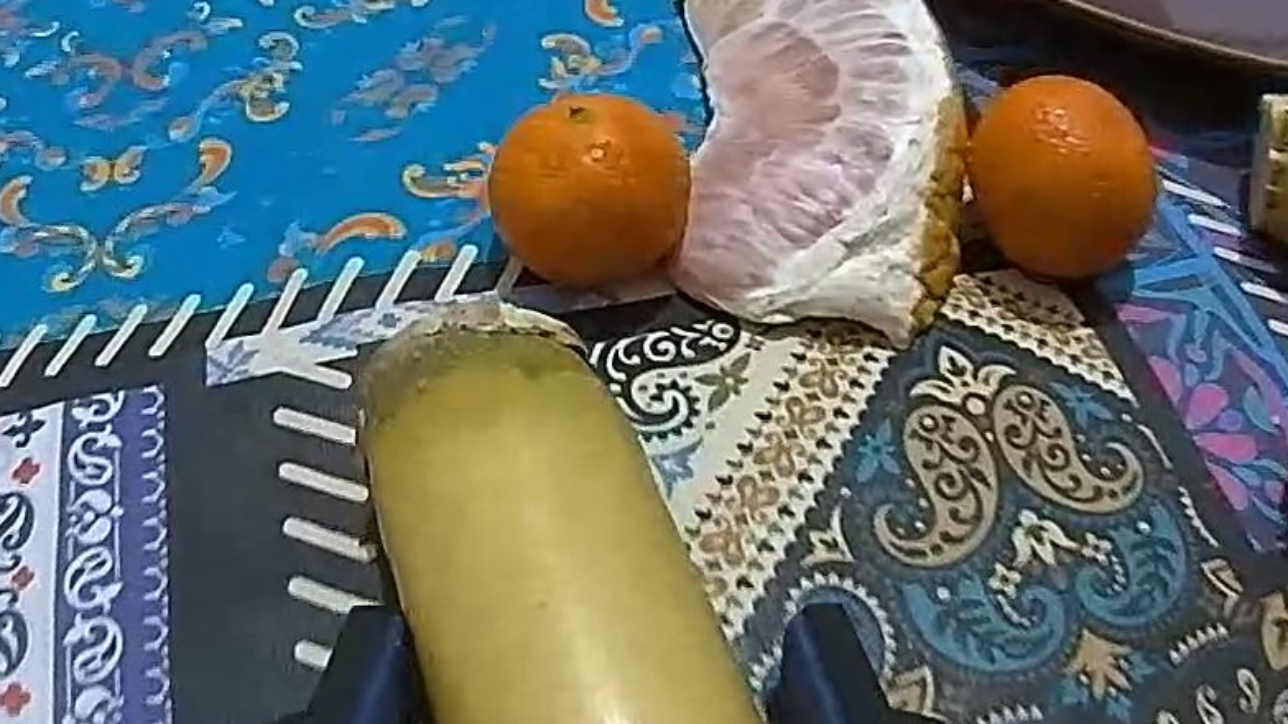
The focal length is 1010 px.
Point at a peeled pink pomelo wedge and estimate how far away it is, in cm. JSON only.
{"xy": [829, 137], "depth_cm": 17.0}
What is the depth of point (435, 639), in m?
0.11
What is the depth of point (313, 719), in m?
0.09
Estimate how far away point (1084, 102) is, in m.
0.16
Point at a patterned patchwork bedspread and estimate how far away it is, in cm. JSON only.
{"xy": [1093, 468], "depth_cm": 14.9}
